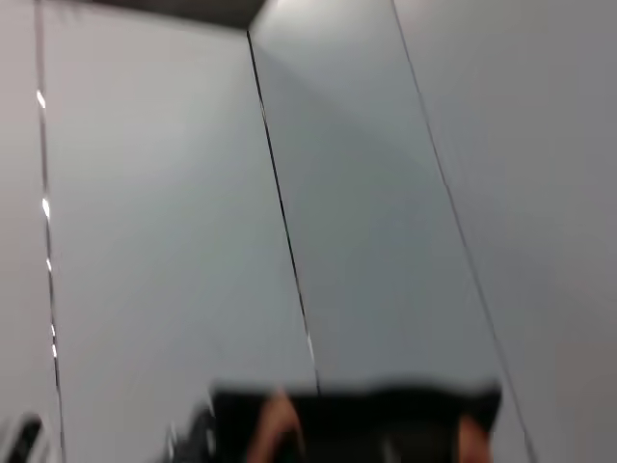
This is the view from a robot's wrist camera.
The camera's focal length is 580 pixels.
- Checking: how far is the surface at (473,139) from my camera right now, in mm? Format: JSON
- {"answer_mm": 682}
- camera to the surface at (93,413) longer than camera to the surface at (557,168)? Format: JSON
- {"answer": true}
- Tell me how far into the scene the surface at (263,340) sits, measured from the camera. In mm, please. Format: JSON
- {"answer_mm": 909}
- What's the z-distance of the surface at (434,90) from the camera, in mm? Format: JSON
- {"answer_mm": 739}
